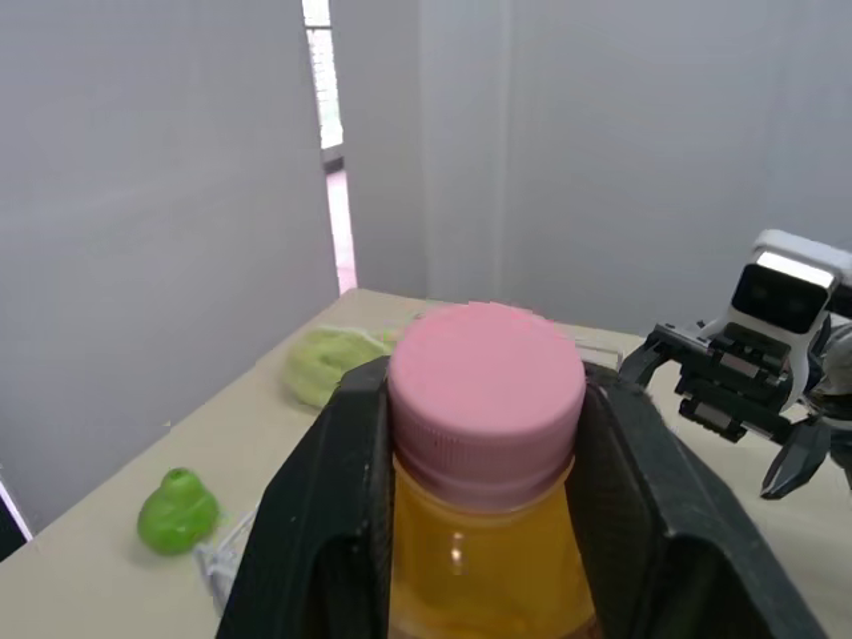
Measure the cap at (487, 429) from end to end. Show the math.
Real size ≈ 3.5 cm
Edges: (487, 304), (487, 510)
Size in the image = 510 - 304 = 206 px
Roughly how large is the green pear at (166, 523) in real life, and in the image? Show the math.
Real size ≈ 7.0 cm
Edges: (146, 544), (204, 487)
Size in the image = √((204 - 146)² + (544 - 487)²) = 81 px
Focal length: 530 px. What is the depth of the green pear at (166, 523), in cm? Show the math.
Depth = focal length × real size / size in the image = 530 × 7.0 / 81 = 45.8 cm
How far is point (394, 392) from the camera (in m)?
0.079
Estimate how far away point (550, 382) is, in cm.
7.9
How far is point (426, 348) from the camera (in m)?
0.086
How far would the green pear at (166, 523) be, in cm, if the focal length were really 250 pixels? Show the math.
Depth = focal length × real size / size in the image = 250 × 7.0 / 81 = 21.6 cm
